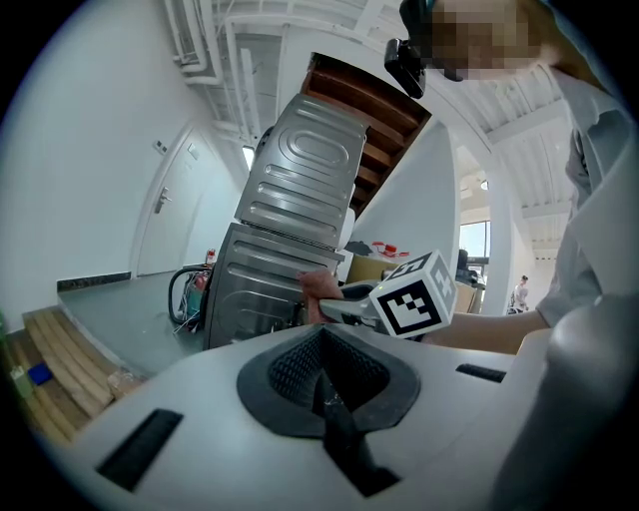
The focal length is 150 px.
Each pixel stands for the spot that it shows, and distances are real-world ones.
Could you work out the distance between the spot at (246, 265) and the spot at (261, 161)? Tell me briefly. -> About 469 millimetres.
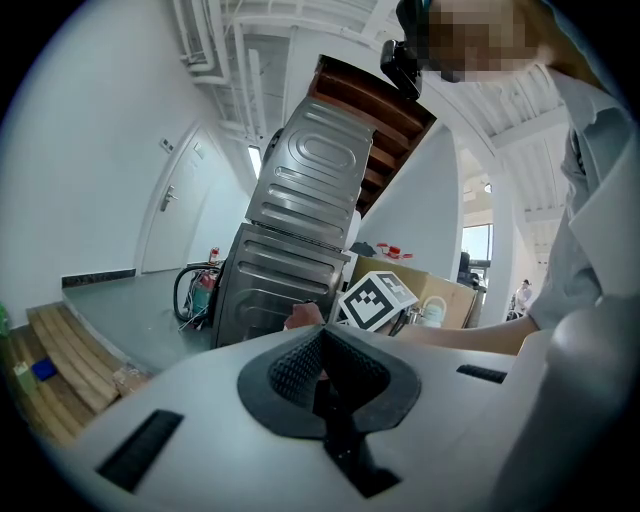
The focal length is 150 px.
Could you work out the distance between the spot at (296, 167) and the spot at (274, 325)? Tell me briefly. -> About 740 millimetres.
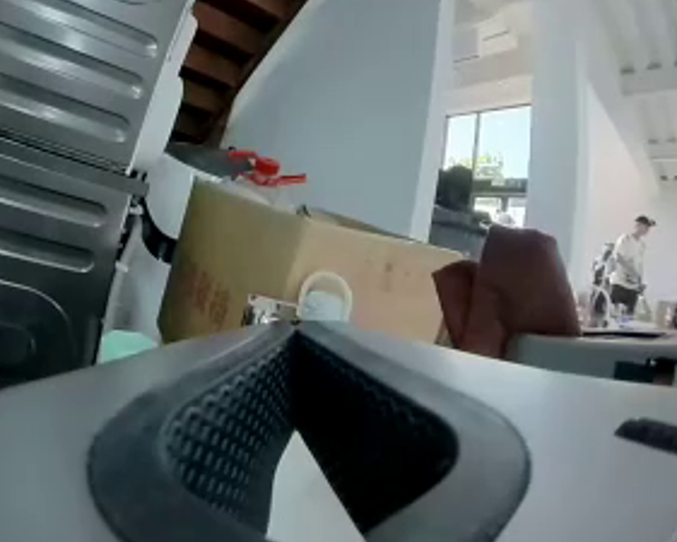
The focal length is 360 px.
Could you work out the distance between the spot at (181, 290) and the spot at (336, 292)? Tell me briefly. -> About 481 millimetres.
